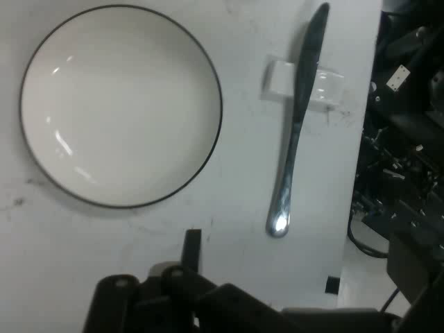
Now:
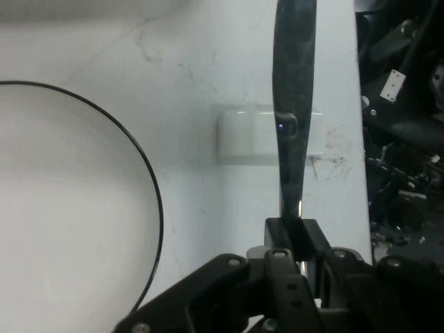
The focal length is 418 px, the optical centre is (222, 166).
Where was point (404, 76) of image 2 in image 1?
[408, 72]
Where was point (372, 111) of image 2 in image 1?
[377, 97]
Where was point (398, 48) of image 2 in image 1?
[410, 50]
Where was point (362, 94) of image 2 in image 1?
[372, 78]
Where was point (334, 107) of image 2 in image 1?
[352, 75]
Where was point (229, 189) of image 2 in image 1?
[266, 118]
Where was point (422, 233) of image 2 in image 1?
[395, 210]
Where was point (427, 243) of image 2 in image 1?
[397, 220]
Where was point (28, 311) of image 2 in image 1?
[114, 171]
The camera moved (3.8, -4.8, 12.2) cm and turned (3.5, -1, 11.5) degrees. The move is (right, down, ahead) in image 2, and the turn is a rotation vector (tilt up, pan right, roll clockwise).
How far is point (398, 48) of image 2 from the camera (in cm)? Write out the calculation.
Same point in image 1: (410, 50)
Lens distortion: small
With the camera's turn undone = (410, 50) rotated by (-3.5, 1, -11.5) degrees = (391, 41)
Disparity in x = 391 - 398 = -7 px, too small to triangulate
Depth ~ 65.8 cm
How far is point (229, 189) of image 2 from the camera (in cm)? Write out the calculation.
Same point in image 1: (266, 118)
Lens distortion: small
With the camera's turn undone = (266, 118) rotated by (-3.5, 1, -11.5) degrees = (265, 135)
Disparity in y = 135 - 189 = -54 px
Pixels from centre = 135 - 166 = -31 px
Depth = (focal length * move down - pixels from centre * move ahead) / disparity = (418 * (-4.8) - (-31) * 12.2) / (-54) = (-2006.4 - (-378.2)) / (-54) = -1628.2 / (-54) = 30.2 cm
